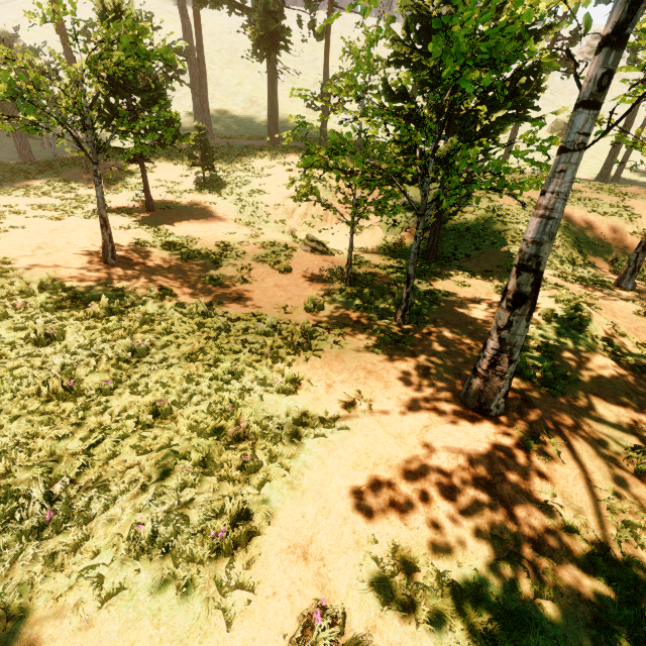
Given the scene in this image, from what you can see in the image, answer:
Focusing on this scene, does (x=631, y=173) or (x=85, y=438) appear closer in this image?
(x=85, y=438)

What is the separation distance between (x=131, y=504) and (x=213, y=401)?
2.25 meters

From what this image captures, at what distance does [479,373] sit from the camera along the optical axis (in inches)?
251

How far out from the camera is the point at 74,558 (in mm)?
3604

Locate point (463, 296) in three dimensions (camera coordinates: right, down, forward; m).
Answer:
(5.38, -1.02, 12.34)

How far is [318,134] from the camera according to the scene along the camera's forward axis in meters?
35.7

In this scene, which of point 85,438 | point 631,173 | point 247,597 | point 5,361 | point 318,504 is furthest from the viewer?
point 631,173

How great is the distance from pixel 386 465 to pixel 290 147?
2767 cm

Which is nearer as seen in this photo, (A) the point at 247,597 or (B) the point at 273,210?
(A) the point at 247,597

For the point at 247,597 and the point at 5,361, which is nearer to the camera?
the point at 247,597

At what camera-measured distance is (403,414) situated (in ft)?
20.7

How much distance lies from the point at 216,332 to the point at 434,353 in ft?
18.8

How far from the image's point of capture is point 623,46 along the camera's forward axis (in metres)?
4.13

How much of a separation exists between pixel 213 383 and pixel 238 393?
634 mm

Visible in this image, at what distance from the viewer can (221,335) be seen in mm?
8516

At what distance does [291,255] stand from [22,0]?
91.1 metres

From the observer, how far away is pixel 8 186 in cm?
1950

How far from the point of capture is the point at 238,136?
32.5 m

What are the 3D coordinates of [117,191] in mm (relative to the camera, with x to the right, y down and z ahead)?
(-12778, -8194, 20094)

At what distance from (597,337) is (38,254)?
17.9m

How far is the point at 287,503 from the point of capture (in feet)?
14.6

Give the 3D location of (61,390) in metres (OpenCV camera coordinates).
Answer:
(-4.54, 1.16, 5.60)

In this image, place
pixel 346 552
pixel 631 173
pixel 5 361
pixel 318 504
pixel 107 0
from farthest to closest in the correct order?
pixel 631 173
pixel 107 0
pixel 5 361
pixel 318 504
pixel 346 552
